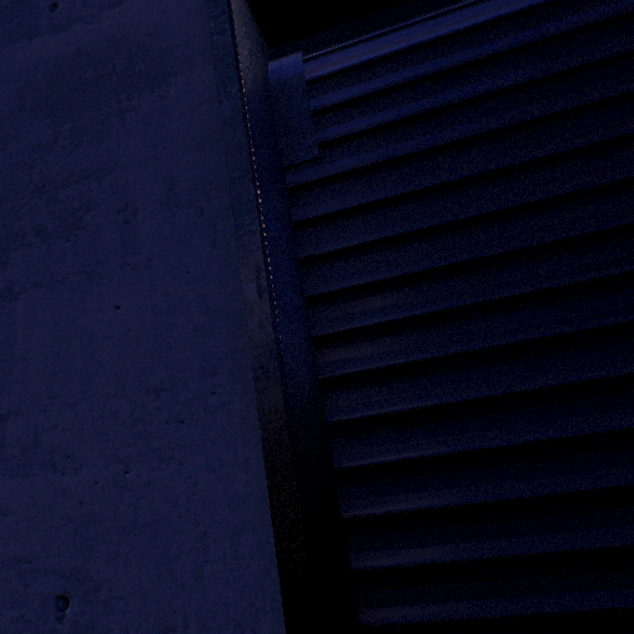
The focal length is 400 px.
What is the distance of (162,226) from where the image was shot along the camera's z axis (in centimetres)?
116

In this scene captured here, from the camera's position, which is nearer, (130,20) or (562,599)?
(562,599)

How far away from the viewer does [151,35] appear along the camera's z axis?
129 centimetres

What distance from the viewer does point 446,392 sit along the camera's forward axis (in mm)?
1182

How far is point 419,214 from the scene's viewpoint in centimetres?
128

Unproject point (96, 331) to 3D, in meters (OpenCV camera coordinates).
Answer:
(-0.63, 0.04, 1.16)

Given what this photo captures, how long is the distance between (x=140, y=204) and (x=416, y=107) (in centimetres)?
96

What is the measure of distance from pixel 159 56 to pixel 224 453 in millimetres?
1247

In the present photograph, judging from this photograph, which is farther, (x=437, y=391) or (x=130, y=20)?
(x=130, y=20)

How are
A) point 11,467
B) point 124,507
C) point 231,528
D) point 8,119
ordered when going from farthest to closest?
point 8,119, point 11,467, point 124,507, point 231,528

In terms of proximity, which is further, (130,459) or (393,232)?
(393,232)

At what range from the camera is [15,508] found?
3.74 feet

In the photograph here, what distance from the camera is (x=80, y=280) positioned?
1.21 m

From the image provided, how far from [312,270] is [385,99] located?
66 centimetres

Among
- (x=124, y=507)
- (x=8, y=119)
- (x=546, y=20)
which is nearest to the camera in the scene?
(x=124, y=507)

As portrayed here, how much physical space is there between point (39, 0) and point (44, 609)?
78.6 inches

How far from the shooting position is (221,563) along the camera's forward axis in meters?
0.98

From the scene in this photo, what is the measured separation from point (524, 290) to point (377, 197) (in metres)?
0.54

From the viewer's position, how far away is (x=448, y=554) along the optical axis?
1122mm

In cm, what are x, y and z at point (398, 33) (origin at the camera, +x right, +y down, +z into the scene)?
(31, -105, 142)

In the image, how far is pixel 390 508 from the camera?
1.18 metres

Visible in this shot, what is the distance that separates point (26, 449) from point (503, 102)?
1789 mm

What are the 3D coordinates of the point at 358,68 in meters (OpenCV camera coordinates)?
(0.16, -0.91, 1.41)
